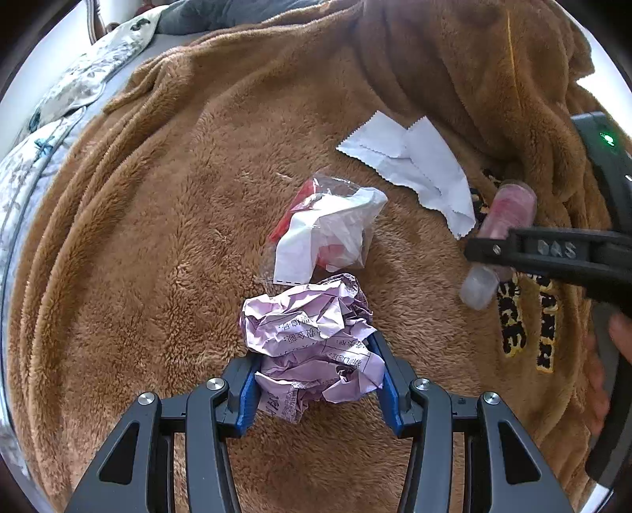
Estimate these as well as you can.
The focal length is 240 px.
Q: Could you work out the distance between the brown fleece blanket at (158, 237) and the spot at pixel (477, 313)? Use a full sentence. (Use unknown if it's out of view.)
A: The actual distance between the brown fleece blanket at (158, 237) and the spot at pixel (477, 313) is close to 259 mm.
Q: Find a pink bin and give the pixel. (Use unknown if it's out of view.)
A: unknown
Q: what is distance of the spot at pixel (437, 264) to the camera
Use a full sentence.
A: The camera is separated from the spot at pixel (437, 264) by 177 mm.
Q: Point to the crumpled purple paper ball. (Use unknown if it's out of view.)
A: (312, 339)
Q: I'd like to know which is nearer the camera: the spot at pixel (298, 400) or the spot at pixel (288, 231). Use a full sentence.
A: Comparing the spot at pixel (298, 400) and the spot at pixel (288, 231), the smaller distance from the camera belongs to the spot at pixel (298, 400).
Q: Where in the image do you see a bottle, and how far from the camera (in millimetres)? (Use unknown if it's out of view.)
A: (510, 209), 143 mm
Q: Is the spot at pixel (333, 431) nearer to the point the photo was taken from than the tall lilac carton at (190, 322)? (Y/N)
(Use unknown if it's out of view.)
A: unknown
